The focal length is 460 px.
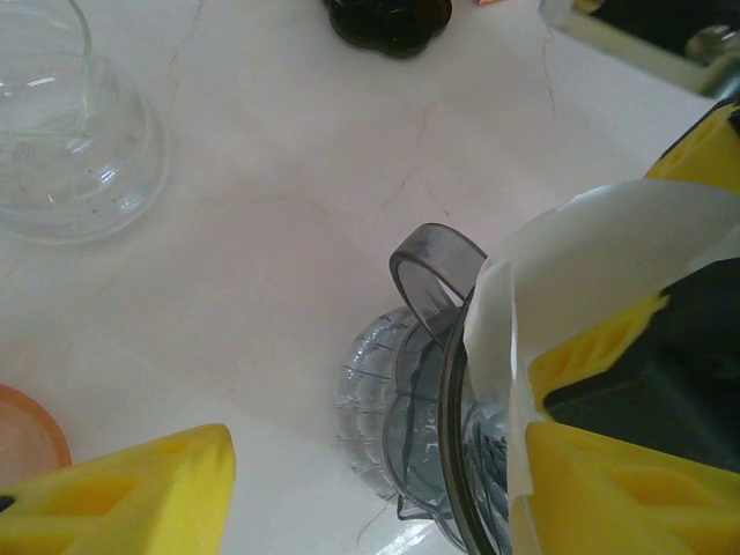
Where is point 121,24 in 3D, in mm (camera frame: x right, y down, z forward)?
(-157, -159, 284)

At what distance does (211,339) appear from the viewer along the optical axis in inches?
9.87

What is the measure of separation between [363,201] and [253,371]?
0.405ft

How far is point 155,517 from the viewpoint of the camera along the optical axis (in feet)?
0.208

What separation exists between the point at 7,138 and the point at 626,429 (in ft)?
1.049

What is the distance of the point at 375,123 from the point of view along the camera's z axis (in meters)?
0.307

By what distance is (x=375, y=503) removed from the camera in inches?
9.75

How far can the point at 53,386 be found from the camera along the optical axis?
0.228 metres

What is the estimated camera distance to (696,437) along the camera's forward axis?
8.4 cm

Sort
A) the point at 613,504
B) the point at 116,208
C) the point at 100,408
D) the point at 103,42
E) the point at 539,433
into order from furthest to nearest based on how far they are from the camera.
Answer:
the point at 103,42 → the point at 116,208 → the point at 100,408 → the point at 539,433 → the point at 613,504

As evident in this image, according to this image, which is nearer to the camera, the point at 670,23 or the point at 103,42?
the point at 670,23

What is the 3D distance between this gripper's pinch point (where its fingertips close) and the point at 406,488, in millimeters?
86

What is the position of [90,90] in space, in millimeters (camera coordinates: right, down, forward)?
(-167, -111, 268)

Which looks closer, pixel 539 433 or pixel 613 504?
pixel 613 504

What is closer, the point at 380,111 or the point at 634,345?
the point at 634,345

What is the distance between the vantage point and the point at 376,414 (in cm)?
25.7

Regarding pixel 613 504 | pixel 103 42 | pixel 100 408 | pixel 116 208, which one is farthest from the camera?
pixel 103 42

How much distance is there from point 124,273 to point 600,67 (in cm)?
38.0

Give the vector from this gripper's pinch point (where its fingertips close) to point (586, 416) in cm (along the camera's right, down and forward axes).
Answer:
(4.6, -0.4, 0.6)

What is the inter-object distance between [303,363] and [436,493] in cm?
11.6

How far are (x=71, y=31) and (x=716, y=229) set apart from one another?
1.128ft

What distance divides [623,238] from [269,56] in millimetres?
273

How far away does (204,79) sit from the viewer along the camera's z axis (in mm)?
287

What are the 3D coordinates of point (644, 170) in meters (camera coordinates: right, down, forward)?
(0.211, -0.082, 0.348)

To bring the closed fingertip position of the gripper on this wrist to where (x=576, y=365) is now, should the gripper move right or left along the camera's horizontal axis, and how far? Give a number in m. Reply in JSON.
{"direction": "right", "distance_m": 0.047}

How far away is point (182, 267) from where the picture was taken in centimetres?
25.6

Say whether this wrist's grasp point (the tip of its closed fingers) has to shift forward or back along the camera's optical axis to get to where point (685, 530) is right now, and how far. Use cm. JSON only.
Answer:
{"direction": "back", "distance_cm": 3.6}
